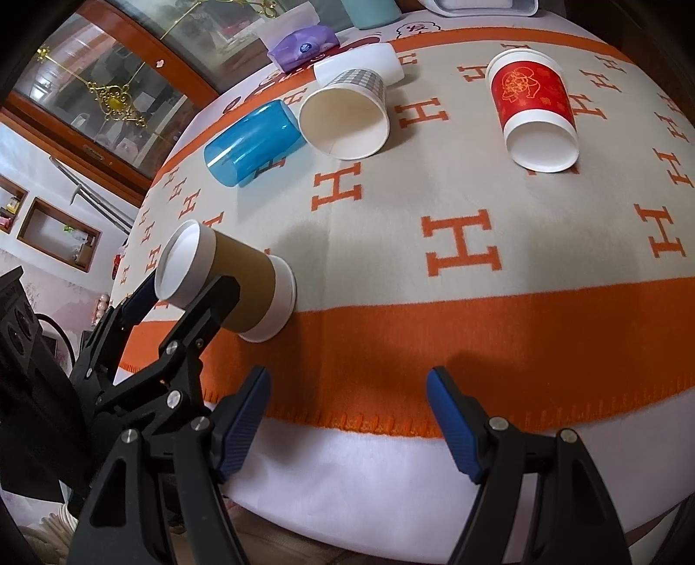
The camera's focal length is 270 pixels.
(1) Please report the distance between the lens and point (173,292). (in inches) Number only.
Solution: 4.9
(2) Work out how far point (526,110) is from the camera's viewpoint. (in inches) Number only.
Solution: 3.9
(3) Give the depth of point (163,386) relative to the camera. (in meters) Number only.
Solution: 0.093
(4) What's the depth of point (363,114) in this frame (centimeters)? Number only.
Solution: 18.3
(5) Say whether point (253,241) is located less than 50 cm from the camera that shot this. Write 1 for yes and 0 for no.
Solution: 1
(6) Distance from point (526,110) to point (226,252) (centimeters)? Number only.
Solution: 19.8
